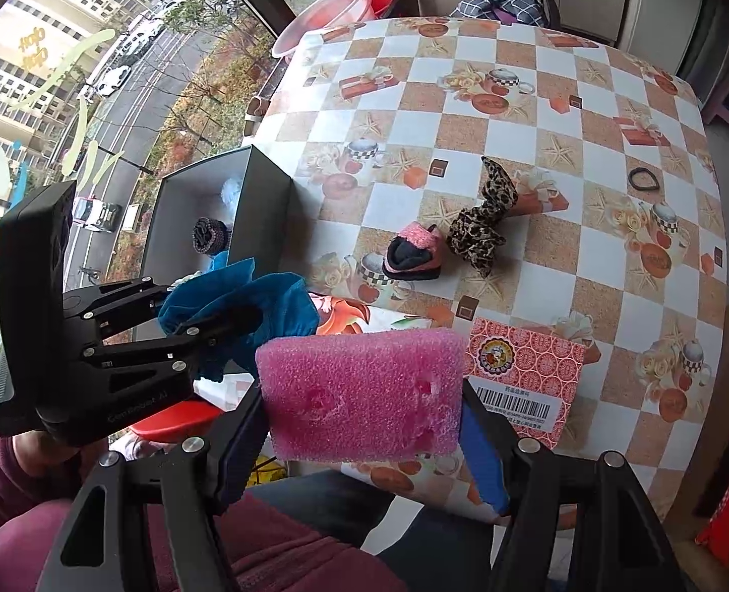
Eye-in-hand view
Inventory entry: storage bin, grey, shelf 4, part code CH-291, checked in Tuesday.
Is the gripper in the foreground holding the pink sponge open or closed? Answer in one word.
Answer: Closed
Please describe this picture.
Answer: A gripper holds a pink sponge over a checked tabletop with hair ties and a red patterned card on it, while a second gripper on the left holds a blue cloth by a grey box.
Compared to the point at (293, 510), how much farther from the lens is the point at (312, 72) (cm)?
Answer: 15.0 cm
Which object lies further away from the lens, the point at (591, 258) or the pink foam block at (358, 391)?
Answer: the point at (591, 258)
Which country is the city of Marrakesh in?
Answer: Marrakesh is in Morocco.
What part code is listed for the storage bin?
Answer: The part code listed is CH-291.
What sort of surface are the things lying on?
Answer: They are on a table with a checked brown and white covering printed with cups, starfish and flowers.
